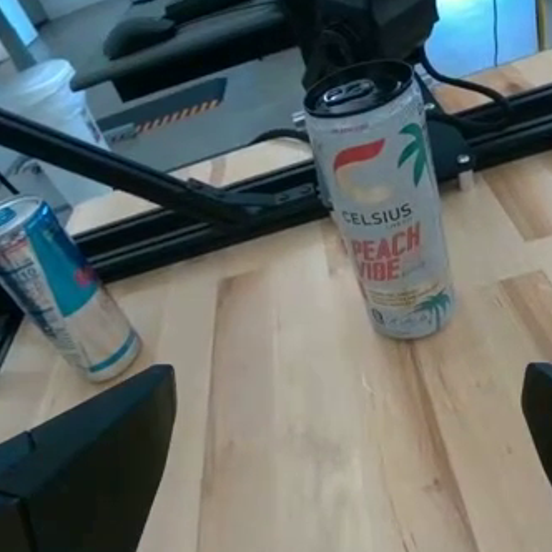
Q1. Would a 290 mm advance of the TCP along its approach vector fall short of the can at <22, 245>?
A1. no

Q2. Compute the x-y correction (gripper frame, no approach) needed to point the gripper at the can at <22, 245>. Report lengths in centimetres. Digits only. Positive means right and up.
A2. (-18, -3)

